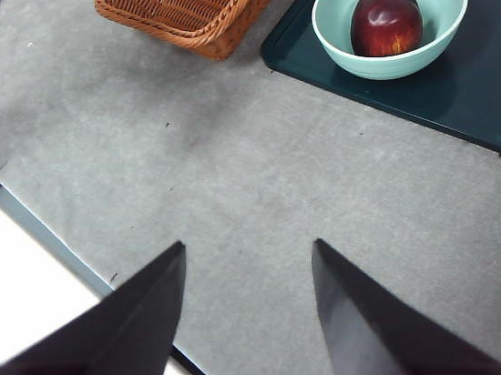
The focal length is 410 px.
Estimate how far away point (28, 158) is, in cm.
47.1
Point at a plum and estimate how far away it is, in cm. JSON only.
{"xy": [385, 20], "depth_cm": 32.8}
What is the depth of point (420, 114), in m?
0.341
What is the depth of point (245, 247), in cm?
33.8
